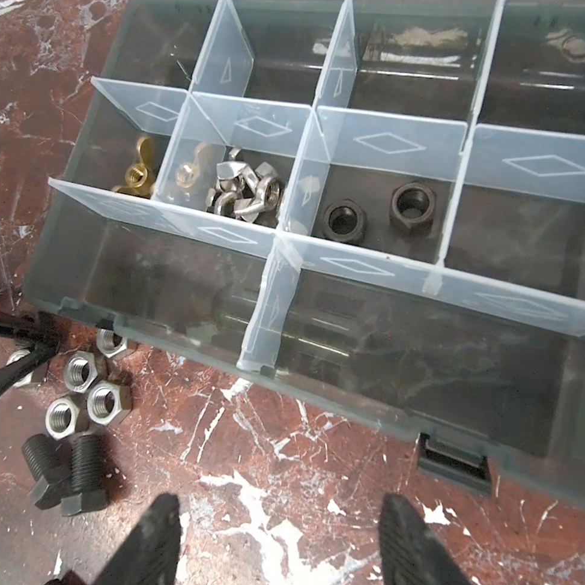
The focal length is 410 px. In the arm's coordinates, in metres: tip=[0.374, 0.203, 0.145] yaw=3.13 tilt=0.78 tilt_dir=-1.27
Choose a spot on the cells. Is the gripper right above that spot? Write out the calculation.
Cells: pixel (393, 145)
Going straight down, the gripper lands at: (342, 448)
Gap right in the picture ≈ 0.038 m
Gap up in the picture ≈ 0.143 m
Picture right, in the arm's axes = (cos(yaw), sin(yaw)) = (cos(3.13), sin(3.13)) = (-1.000, 0.012)
Picture up, in the arm's axes = (-sin(yaw), cos(yaw)) = (-0.012, -1.000)
Move = gap right × picture right + gap up × picture up = 0.038 × (-1.000, 0.012) + 0.143 × (-0.012, -1.000) = (-0.040, -0.143) m
Goal = tip + move = (0.374, 0.203) + (-0.040, -0.143) = (0.334, 0.060) m
Distance to move = √((-0.040)² + (-0.143)²) = 0.148 m
Lined up (within 0.02 m)? 0.148 ≥ 0.02, so no
